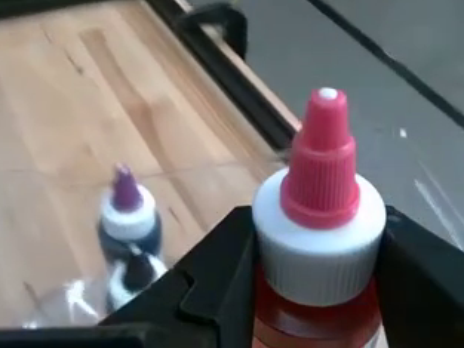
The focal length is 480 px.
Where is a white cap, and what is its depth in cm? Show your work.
Pixel: (317, 261)
Opposite edges: (257, 234), (378, 244)
Apparent size = sqrt((378 - 257)^2 + (244 - 234)^2) = 121 px
Physical size: about 2.3 cm
Distance from the camera = focal length * physical size / apparent size = 480 * 2.3 / 121 = 9.1 cm
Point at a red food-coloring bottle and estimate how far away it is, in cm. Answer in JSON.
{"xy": [317, 208], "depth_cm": 8.9}
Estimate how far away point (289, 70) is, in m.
1.885
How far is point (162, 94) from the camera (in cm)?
46.1
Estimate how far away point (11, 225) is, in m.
0.341
